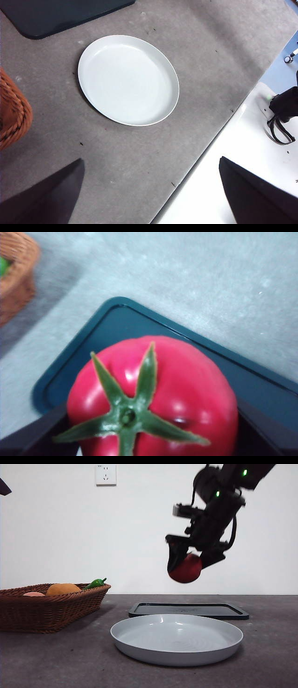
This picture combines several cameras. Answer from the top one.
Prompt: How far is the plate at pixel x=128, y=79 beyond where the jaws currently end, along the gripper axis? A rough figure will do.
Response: Approx. 11 in

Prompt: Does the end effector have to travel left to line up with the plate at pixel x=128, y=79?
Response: Yes

